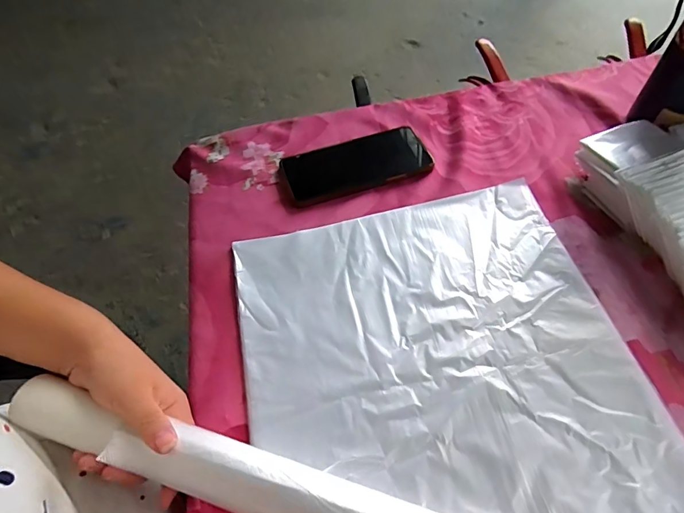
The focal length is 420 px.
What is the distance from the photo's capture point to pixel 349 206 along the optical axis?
1.448ft

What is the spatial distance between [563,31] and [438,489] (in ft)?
5.72

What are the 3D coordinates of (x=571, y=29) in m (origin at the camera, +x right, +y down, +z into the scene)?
(0.832, -0.825, 1.519)

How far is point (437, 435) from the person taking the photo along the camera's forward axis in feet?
1.02

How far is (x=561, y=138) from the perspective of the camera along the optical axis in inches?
18.95

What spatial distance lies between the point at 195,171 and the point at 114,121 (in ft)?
3.53

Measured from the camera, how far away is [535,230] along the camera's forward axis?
1.330 ft

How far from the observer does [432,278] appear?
0.39 m

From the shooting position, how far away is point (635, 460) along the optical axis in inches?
11.44

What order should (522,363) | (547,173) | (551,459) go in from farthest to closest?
1. (547,173)
2. (522,363)
3. (551,459)

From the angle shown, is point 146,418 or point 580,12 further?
point 580,12

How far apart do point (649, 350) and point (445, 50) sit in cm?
165.7

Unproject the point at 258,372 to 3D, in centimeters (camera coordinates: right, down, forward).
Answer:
(-6.9, 9.7, 34.8)

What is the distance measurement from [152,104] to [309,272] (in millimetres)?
1341

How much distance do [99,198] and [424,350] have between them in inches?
45.56

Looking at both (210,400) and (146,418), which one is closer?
(146,418)

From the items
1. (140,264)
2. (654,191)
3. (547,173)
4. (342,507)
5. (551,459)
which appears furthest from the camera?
(140,264)

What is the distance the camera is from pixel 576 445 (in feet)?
0.98

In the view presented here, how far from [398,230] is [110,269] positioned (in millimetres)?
1094

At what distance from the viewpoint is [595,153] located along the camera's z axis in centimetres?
42.0

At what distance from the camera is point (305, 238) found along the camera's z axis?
1.375 ft

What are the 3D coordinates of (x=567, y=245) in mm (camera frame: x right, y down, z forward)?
(213, -10, 396)

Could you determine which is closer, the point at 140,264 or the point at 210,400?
the point at 210,400
